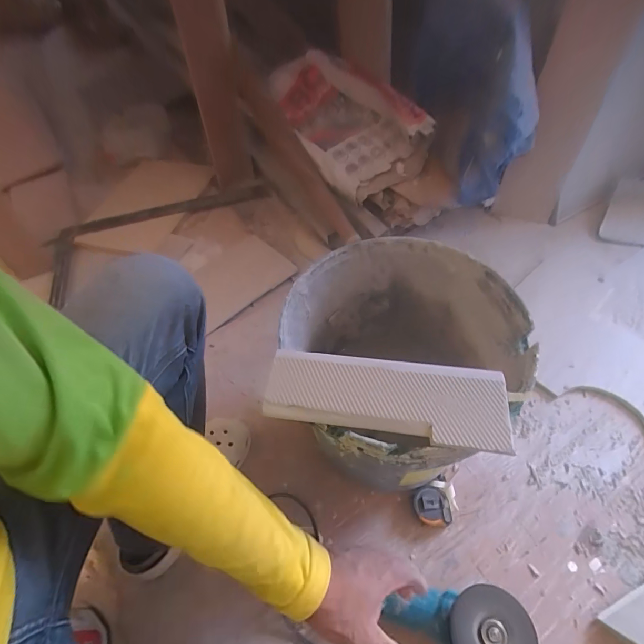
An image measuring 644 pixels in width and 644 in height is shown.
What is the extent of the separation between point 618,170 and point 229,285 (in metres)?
1.187

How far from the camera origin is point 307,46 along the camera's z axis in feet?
3.634

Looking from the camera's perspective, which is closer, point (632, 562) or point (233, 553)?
point (233, 553)

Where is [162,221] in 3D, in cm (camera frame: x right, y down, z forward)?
(-48.0, -30.4, 115.1)

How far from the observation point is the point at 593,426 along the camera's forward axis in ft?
2.361

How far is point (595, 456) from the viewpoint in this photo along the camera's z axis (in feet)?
2.246

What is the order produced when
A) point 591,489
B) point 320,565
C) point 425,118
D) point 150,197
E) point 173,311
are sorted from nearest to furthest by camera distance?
point 320,565
point 173,311
point 591,489
point 425,118
point 150,197

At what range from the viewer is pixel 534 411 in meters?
0.739

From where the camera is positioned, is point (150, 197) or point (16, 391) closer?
point (16, 391)

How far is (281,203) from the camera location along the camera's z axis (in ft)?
3.894

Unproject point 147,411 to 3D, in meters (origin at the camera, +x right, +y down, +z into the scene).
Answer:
(-0.143, 0.073, 0.312)

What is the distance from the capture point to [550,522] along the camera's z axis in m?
0.627

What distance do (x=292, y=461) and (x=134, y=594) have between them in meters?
0.313

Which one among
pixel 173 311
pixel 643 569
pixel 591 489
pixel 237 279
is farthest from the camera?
pixel 237 279

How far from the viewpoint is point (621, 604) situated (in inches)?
21.71

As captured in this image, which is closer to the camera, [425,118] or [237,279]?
[425,118]

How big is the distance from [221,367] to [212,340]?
0.072m

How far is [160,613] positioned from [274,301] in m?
0.614

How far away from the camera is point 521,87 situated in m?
0.756

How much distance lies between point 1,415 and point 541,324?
0.898 metres

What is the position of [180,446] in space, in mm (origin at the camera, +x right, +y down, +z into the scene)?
(-119, 104, 319)

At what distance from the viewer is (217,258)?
41.24 inches

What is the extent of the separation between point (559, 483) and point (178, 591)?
2.129ft
